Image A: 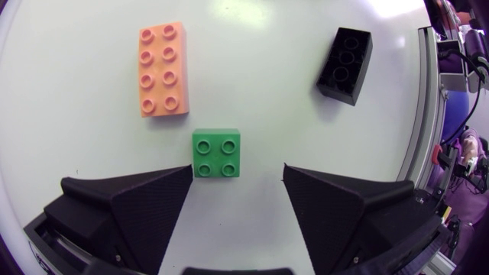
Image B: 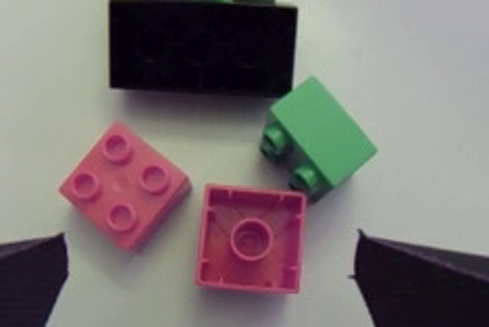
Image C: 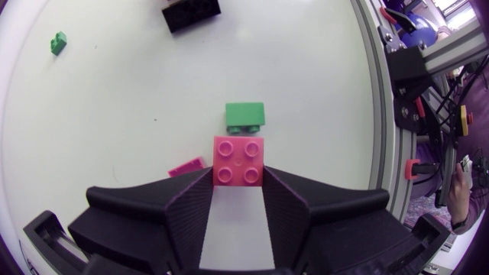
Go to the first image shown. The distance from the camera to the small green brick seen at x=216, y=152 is one hundred twelve millimetres.
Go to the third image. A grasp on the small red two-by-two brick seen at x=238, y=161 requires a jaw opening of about thirty-one millimetres.
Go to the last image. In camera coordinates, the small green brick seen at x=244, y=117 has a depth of one hundred thirty-nine millimetres.
